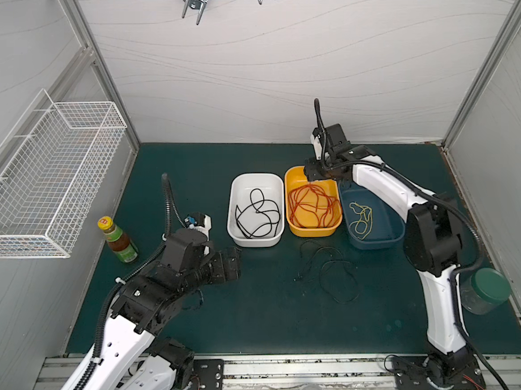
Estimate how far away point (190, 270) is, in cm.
56.0
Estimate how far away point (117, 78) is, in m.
1.04
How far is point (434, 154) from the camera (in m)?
1.23
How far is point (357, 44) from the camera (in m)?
0.96
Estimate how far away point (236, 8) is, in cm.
87.2
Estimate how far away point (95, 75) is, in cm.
99.8
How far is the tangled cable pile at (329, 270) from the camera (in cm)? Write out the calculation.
Edge pixels: (301, 256), (357, 285)
Actual size ≈ 17.2 cm
Size in pixels = sqrt((357 - 301)^2 + (285 - 256)^2) = 63 px
Focal length ≈ 330 px
Depth = focal length * actual size / size in pixels = 330 * 17.2 / 63 = 90.1 cm
